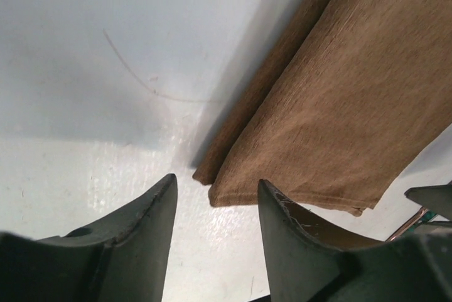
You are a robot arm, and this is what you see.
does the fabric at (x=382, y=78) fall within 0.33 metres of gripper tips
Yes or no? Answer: Yes.
